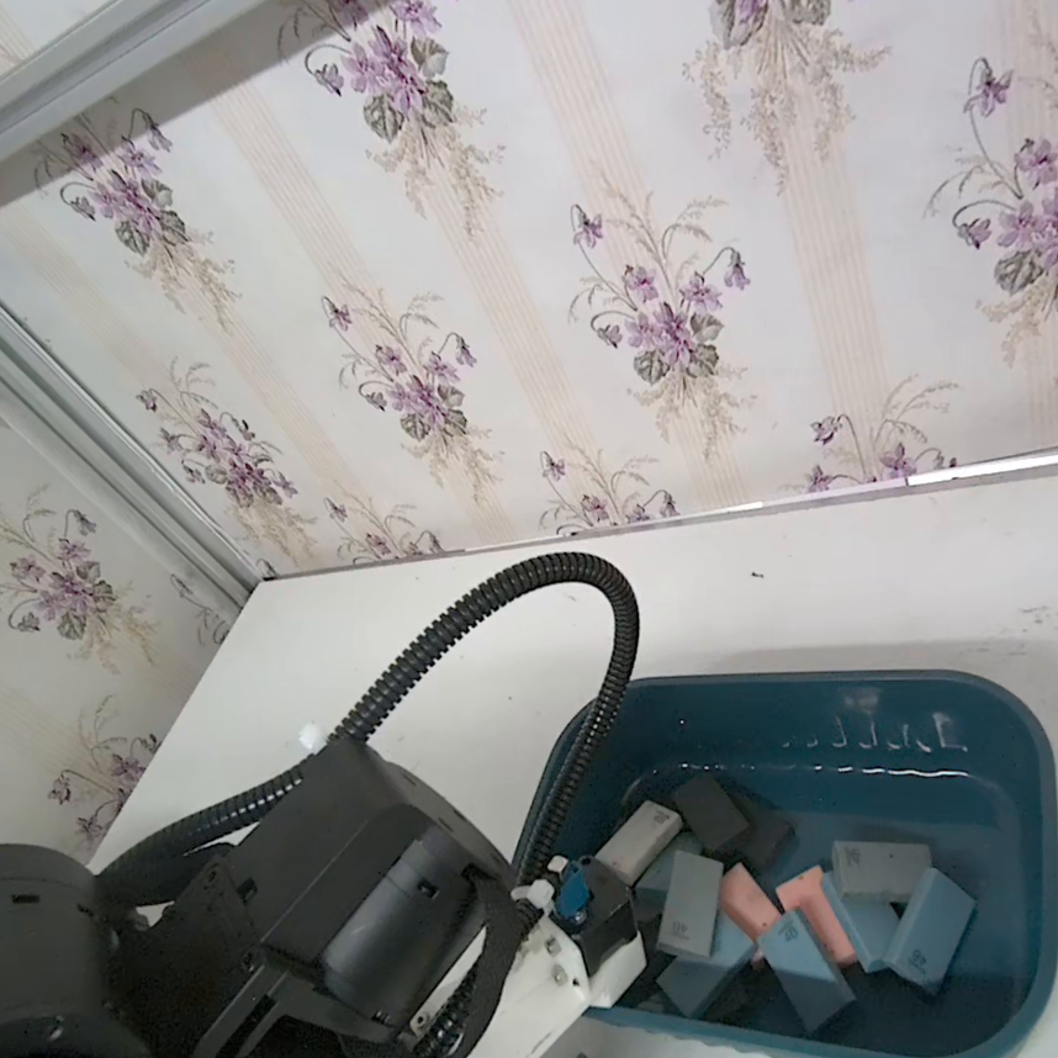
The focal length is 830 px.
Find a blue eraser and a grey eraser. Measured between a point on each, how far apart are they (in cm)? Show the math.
Blue eraser: at (925, 941), depth ≈ 35.9 cm
Grey eraser: at (687, 925), depth ≈ 39.0 cm
Offset in the image plane ≈ 10.1 cm
Depth offset = 39.0 - 35.9 = 3.1 cm
Distance = √(offset in the image plane² + depth offset²) = √(10.1² + 3.1²) = 10.6 cm
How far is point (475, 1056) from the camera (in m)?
0.269
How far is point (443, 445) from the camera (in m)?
0.673
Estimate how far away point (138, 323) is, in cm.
65.7
